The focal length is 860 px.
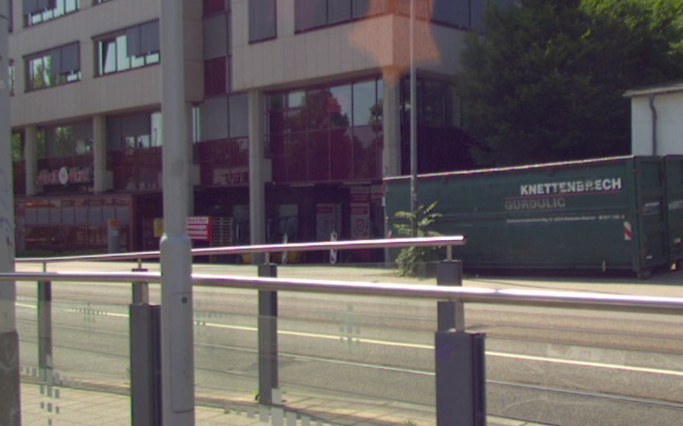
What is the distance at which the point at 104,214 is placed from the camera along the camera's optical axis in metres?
41.8

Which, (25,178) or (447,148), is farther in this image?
(25,178)

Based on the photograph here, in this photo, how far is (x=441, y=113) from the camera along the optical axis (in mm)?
33704

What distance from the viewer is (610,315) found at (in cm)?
1341

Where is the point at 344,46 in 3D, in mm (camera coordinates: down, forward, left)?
(-5866, 31250, -127)

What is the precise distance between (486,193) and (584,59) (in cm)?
709

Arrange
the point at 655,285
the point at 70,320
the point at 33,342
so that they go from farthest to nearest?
the point at 655,285
the point at 70,320
the point at 33,342

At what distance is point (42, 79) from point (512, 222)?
35604 millimetres

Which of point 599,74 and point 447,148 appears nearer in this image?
point 599,74

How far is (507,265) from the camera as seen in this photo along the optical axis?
19723mm

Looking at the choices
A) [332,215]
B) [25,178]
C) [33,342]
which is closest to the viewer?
[33,342]

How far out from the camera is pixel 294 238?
37856 millimetres

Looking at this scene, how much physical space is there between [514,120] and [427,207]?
575 centimetres

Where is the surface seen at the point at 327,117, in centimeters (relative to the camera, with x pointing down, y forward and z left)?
(-363, 3366, 51)

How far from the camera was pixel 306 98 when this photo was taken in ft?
113

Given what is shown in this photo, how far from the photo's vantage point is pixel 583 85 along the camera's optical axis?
79.0ft

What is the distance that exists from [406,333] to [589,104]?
18359mm

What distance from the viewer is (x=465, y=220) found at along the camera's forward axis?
66.9 ft

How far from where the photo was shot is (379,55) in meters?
30.0

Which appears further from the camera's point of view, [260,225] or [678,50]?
[260,225]

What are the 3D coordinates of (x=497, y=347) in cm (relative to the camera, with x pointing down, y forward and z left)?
(143, 938, -172)

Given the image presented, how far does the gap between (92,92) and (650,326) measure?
120 ft

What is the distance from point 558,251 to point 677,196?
2811 millimetres
